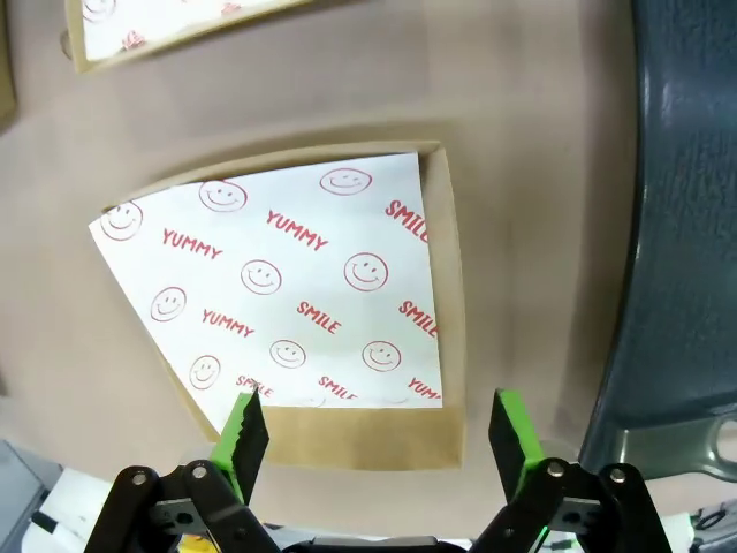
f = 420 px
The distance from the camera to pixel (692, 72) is 10.3 centimetres.
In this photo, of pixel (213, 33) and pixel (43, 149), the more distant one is pixel (43, 149).
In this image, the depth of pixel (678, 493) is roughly 21.6 centimetres.
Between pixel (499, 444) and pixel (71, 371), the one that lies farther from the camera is pixel (71, 371).
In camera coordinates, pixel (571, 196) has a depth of 14.0 centimetres.
